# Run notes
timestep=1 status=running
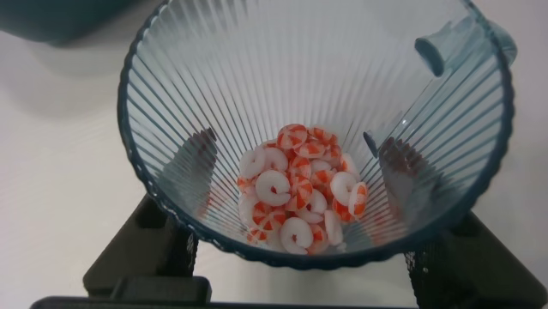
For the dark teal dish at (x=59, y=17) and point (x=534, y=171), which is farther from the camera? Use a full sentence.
Comparing point (x=534, y=171) and the dark teal dish at (x=59, y=17), the more distant object is the dark teal dish at (x=59, y=17).

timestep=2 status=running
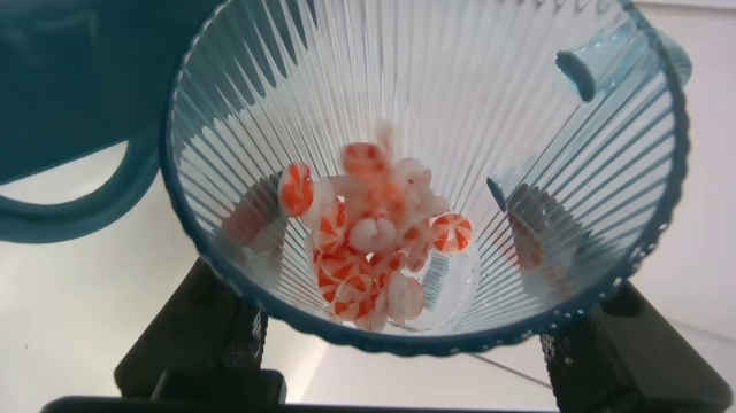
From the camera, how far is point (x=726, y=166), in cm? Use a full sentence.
Point (x=726, y=166) sits 37.4 centimeters from the camera.

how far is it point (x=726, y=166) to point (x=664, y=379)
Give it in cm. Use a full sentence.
Between point (x=726, y=166) and point (x=664, y=379), the distance is 44.6 centimeters.

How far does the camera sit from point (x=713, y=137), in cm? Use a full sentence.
Seen from the camera, point (x=713, y=137) lies at a depth of 36.9 centimeters.

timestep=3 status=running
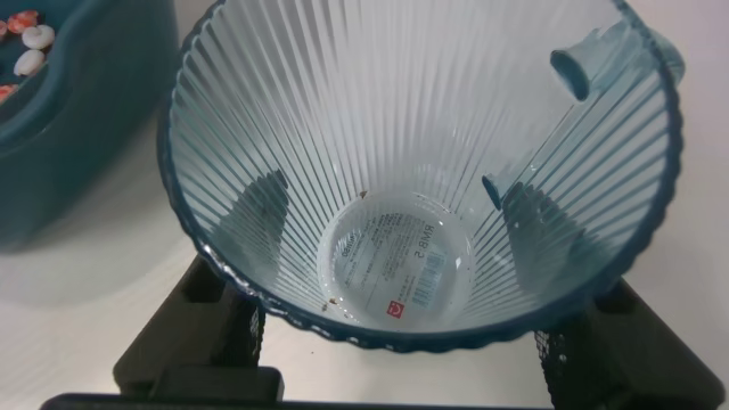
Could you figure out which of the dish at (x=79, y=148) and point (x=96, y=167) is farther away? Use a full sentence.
Between the dish at (x=79, y=148) and point (x=96, y=167), the greater distance from the camera belongs to point (x=96, y=167).

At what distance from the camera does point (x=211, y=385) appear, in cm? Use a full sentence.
Along the camera's viewing axis, point (x=211, y=385) is 6.2 centimeters out.

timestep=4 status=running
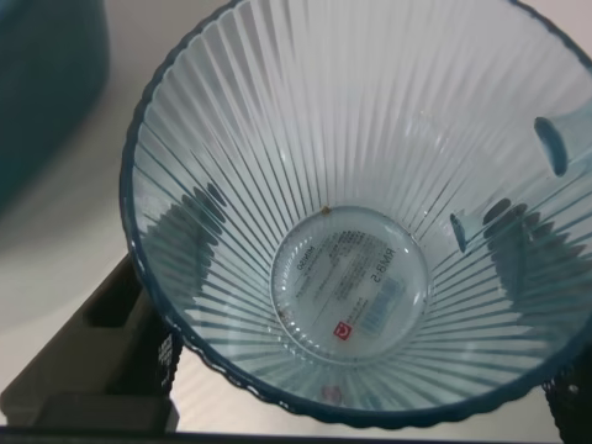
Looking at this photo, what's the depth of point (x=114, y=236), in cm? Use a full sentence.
From where the picture was taken, point (x=114, y=236) is about 18.6 centimeters away.

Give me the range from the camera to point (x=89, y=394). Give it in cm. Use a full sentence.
Looking through the camera, point (x=89, y=394) is about 6.5 centimeters away.

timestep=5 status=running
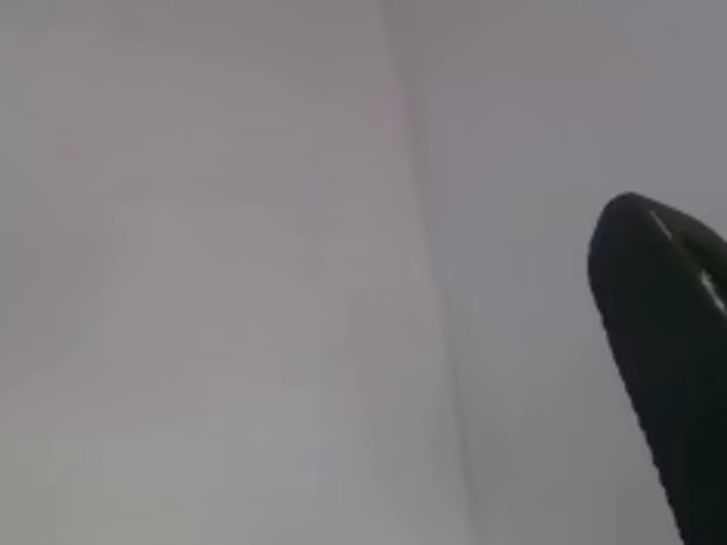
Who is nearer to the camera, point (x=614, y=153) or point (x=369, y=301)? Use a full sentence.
Looking at point (x=614, y=153) and point (x=369, y=301), what sits nearer the lens is point (x=614, y=153).

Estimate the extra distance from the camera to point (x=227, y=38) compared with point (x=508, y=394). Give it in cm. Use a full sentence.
Point (x=227, y=38) is farther from the camera than point (x=508, y=394) by 12.7 centimeters.

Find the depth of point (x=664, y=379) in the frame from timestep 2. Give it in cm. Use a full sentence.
In camera coordinates, point (x=664, y=379) in the frame from timestep 2 has a depth of 6.5 centimeters.

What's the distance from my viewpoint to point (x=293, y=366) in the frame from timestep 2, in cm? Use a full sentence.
The range from the camera to point (x=293, y=366) in the frame from timestep 2 is 47.2 centimeters.

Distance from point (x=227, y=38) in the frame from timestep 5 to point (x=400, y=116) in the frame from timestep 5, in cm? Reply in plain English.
Straight-line distance, point (x=400, y=116) in the frame from timestep 5 to point (x=227, y=38) in the frame from timestep 5: 10.8 centimeters.

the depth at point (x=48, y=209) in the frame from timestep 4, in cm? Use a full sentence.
The z-distance from the camera to point (x=48, y=209) in the frame from timestep 4 is 19.2 centimeters.

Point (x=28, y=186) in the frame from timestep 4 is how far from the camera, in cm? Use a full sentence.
Point (x=28, y=186) in the frame from timestep 4 lies at roughly 19.7 centimeters from the camera.

